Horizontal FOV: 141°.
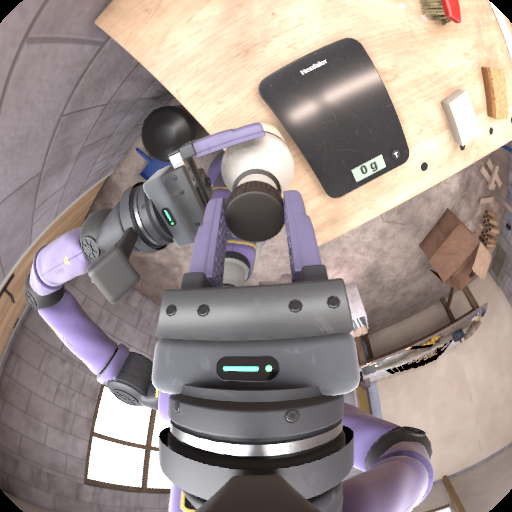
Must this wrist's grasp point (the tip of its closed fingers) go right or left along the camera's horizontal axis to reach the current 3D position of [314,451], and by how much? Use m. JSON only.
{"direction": "right", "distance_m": 0.016}

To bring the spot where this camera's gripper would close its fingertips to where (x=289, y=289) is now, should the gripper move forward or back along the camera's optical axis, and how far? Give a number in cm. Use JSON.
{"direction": "back", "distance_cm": 5.6}

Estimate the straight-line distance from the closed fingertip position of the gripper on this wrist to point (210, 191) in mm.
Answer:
94

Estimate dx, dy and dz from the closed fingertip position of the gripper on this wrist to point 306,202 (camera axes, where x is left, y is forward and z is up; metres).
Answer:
(-0.089, 0.221, 0.061)

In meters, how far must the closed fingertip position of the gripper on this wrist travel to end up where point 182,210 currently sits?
0.069

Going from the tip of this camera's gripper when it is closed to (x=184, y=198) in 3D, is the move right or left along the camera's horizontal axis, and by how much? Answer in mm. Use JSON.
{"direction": "left", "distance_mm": 56}

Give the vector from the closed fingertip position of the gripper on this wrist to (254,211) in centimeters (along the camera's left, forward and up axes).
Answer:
(0.0, -1.0, -0.7)

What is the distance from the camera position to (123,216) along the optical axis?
0.148 meters

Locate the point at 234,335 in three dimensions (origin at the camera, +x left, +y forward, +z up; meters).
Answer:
(0.007, 0.063, -0.025)

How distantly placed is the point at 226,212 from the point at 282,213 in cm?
3.2

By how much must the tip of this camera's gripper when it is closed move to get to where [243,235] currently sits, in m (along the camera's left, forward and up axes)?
(0.007, 0.002, -0.020)

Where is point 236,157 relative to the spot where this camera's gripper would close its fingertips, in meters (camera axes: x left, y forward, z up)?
(0.015, 0.030, 0.048)

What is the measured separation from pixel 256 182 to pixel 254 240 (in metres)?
0.036

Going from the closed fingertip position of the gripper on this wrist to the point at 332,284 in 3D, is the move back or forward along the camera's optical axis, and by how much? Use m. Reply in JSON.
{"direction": "back", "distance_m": 0.058}

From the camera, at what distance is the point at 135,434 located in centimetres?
121.2

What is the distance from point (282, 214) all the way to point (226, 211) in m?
0.032

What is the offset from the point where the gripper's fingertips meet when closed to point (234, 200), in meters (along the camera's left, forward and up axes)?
(0.011, -0.015, -0.002)

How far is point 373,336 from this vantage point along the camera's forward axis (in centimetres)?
260.7

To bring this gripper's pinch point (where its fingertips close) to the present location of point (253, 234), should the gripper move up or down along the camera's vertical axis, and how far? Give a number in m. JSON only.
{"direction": "down", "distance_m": 0.019}

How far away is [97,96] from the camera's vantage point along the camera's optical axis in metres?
0.322
